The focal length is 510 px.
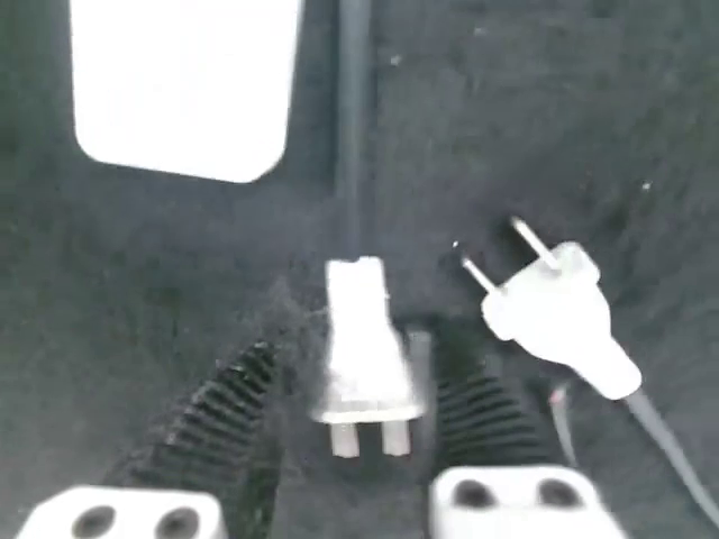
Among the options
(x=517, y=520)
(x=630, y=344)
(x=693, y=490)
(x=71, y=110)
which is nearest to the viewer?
(x=517, y=520)

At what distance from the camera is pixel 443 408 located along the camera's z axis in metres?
0.097

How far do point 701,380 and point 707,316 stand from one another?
1.9 cm

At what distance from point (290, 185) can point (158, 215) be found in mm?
28

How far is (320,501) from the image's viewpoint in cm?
14.3

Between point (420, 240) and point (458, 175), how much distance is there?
0.051 feet

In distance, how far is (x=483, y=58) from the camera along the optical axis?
8.9 centimetres

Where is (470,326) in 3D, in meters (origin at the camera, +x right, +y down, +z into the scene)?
(0.026, 0.014, 0.115)

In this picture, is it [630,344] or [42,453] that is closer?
[630,344]

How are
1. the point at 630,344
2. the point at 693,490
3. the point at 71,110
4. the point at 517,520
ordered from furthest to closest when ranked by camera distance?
the point at 693,490, the point at 630,344, the point at 71,110, the point at 517,520

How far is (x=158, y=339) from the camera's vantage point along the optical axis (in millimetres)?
120

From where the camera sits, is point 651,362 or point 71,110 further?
point 651,362

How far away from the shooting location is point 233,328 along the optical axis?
11.7 centimetres

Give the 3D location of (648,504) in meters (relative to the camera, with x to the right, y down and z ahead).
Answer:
(0.081, 0.067, 0.140)

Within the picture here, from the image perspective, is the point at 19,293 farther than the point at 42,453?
No

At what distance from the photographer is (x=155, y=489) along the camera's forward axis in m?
0.080

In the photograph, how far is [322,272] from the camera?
0.110 metres

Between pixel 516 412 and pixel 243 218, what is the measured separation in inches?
2.54

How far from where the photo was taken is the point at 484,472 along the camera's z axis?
0.258ft

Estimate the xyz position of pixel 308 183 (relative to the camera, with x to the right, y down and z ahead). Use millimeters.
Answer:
(-9, -16, 101)

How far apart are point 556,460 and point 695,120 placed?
2.58 inches

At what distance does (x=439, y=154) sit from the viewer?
0.097m

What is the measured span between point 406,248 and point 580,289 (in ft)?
0.117
